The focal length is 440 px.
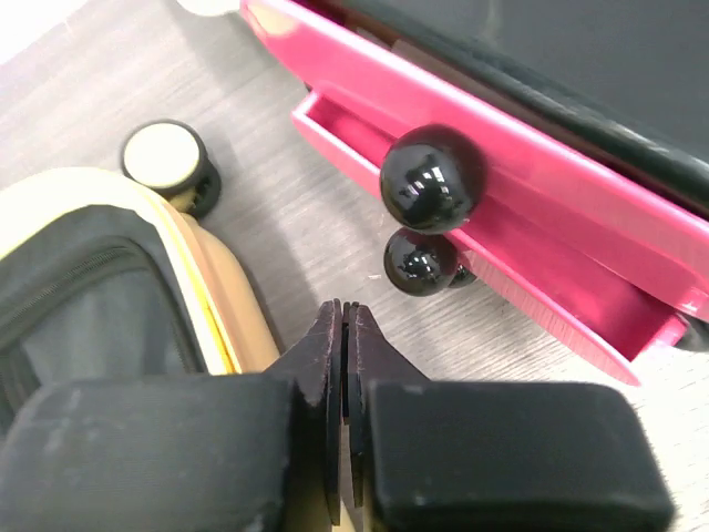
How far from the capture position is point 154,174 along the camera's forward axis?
0.904 feet

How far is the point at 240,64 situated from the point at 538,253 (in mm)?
285

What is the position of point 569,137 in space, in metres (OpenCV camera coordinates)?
(0.043, -0.026, 0.088)

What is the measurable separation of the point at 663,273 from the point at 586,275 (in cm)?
5.7

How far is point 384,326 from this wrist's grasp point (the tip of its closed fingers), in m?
0.125

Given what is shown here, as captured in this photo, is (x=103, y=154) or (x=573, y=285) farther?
(x=103, y=154)

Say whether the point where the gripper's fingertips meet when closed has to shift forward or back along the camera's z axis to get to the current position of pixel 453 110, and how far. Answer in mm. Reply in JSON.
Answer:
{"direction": "back", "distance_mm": 47}

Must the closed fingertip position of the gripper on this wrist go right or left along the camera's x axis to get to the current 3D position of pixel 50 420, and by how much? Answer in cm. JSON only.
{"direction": "left", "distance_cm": 2.0}

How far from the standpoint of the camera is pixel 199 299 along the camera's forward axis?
18.2 centimetres

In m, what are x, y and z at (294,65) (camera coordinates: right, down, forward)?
(-0.022, -0.069, 0.150)

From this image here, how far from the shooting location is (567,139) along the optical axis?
88 mm

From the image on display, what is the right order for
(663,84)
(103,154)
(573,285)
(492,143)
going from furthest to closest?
(103,154) > (573,285) > (492,143) > (663,84)

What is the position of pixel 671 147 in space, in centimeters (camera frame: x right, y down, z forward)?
(5.8, -2.1, 7.8)

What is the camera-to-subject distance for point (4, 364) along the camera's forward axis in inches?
9.76

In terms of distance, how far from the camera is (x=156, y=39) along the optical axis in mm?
373

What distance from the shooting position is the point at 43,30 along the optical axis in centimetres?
41.7

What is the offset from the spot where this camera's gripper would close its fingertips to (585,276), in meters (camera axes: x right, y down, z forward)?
(0.090, -0.014, 0.014)

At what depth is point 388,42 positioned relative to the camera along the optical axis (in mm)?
106

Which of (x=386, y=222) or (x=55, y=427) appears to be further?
(x=386, y=222)

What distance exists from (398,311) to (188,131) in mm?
181

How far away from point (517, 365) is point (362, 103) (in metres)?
0.178

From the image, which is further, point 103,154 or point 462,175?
point 103,154

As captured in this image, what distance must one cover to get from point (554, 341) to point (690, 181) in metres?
0.182

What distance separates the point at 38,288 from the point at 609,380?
0.319 meters

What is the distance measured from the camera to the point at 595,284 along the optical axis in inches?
6.40

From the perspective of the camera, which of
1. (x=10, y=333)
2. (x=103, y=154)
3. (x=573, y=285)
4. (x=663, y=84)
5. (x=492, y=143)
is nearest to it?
(x=663, y=84)

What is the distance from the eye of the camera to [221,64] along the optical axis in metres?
0.348
